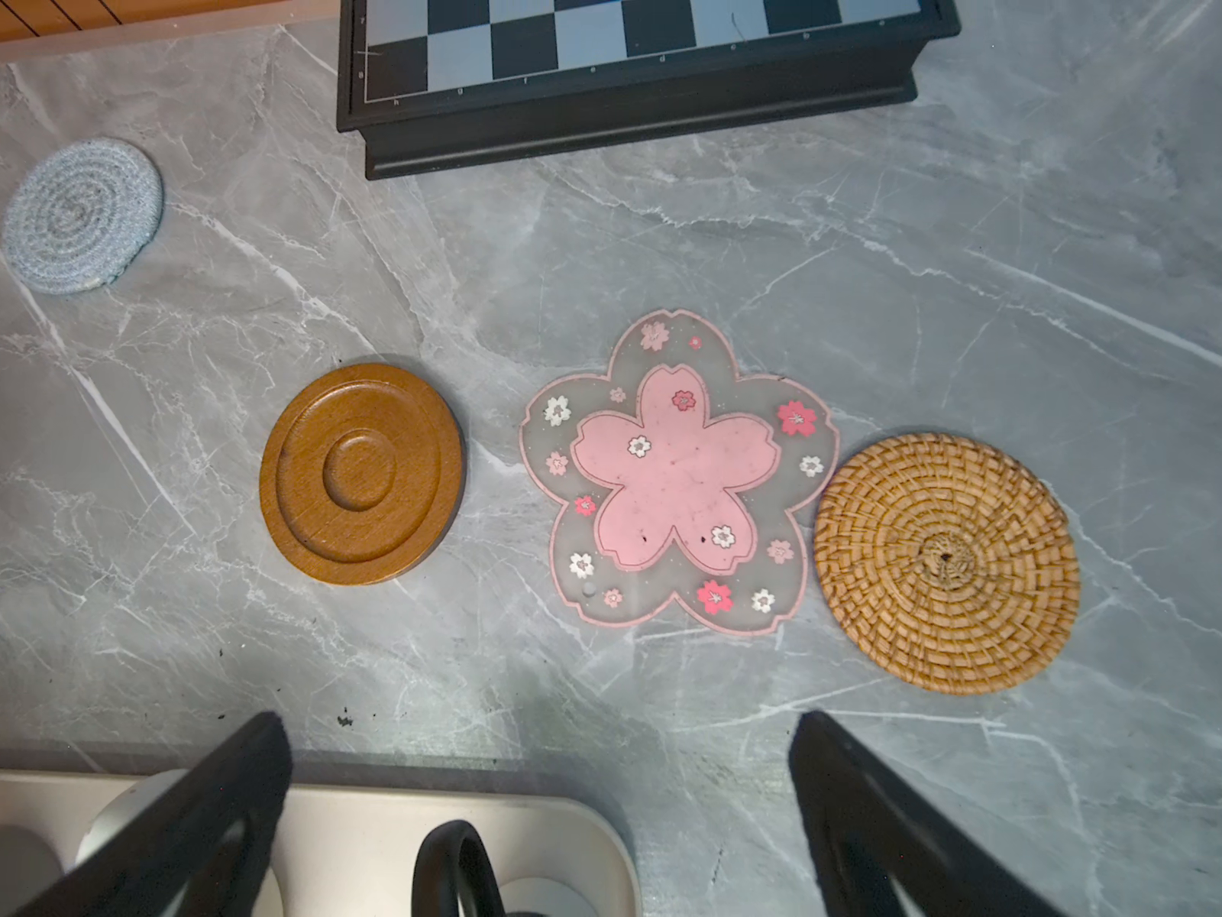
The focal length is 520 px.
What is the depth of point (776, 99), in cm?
28.5
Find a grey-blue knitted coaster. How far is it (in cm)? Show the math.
Location: (84, 212)
Endpoints: (25, 284), (137, 148)
Size in the image = sqrt((137 - 25)^2 + (284 - 148)^2) = 176 px
Actual size: about 10.7 cm
Distance from the camera = focal length * actual size / size in the image = 520 * 10.7 / 176 = 31.6 cm
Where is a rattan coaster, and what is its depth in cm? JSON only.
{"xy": [945, 549], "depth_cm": 23.1}
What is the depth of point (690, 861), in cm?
22.3
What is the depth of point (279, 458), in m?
0.274
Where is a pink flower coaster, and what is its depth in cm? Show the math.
Location: (685, 453)
Endpoints: (525, 460), (827, 480)
Size in the image = sqrt((827 - 525)^2 + (480 - 460)^2) = 303 px
Actual size: about 14.8 cm
Distance from the camera = focal length * actual size / size in the image = 520 * 14.8 / 303 = 25.4 cm
